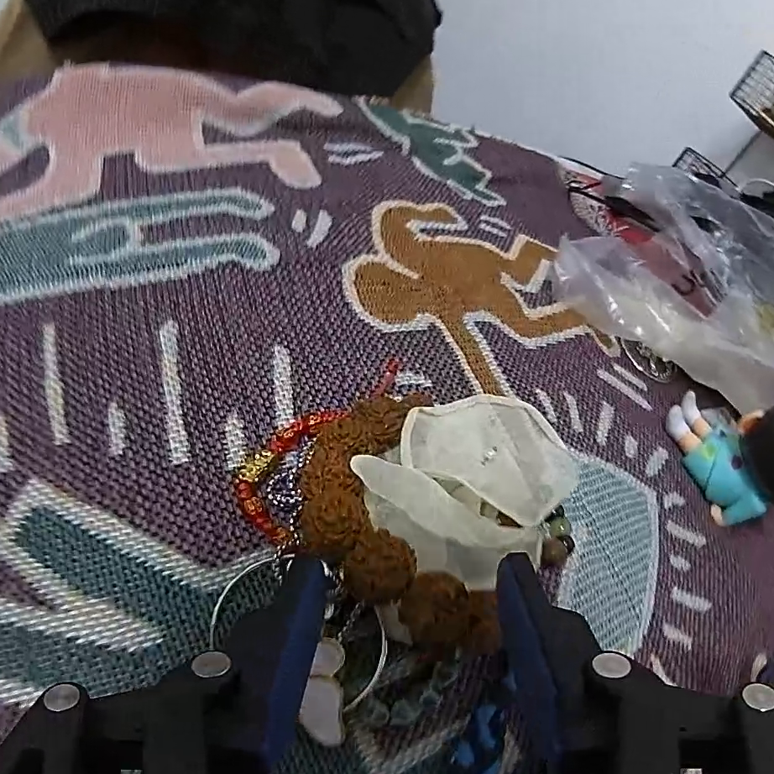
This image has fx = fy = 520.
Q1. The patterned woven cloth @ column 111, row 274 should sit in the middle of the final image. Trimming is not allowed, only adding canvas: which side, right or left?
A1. left

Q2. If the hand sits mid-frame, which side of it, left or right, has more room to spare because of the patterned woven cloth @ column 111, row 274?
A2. right

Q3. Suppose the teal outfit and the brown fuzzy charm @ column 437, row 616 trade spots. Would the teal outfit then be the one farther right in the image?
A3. no

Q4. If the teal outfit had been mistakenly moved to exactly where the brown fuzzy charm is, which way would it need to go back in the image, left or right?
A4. right

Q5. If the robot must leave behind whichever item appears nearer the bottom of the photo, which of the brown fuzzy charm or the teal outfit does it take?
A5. the teal outfit

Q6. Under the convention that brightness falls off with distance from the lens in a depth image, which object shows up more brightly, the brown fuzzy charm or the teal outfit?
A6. the brown fuzzy charm

